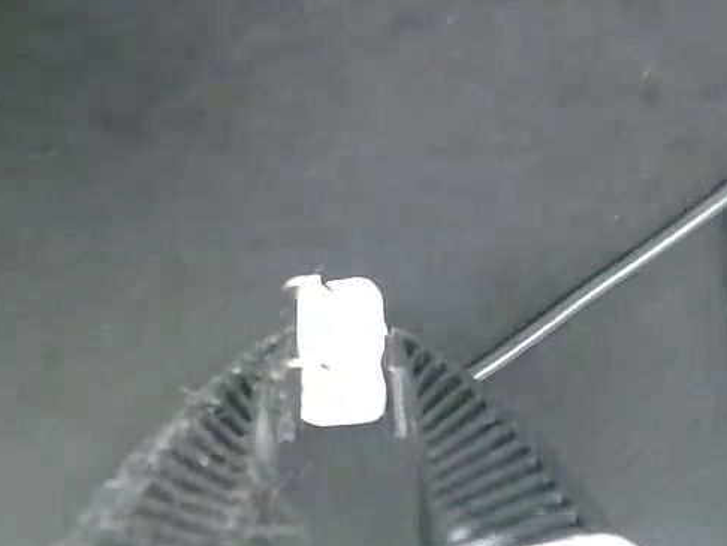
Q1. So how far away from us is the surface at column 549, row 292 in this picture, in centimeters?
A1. around 17.2 centimeters

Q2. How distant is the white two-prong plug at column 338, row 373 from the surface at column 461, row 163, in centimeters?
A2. around 6.2 centimeters

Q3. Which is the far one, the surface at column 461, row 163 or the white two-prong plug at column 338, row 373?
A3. the surface at column 461, row 163

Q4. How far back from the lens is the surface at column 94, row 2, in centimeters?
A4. around 13.4 centimeters

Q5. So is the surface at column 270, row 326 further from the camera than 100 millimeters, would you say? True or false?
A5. true

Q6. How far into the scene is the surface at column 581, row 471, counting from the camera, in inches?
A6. around 7.3 inches

